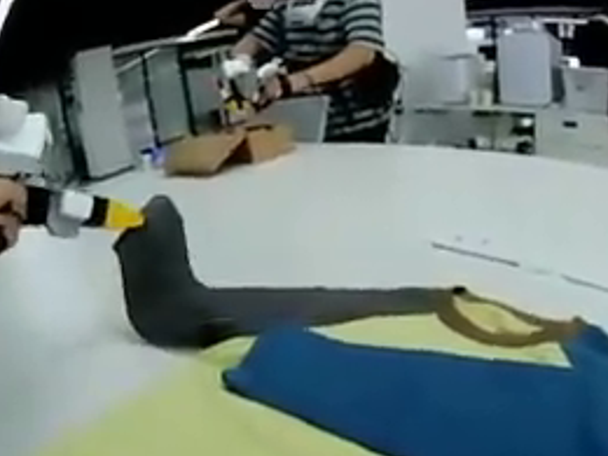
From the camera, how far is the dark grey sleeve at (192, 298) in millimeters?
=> 496 millimetres from the camera.
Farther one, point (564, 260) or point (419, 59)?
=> Farther: point (419, 59)
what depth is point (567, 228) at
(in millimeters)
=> About 589 millimetres.
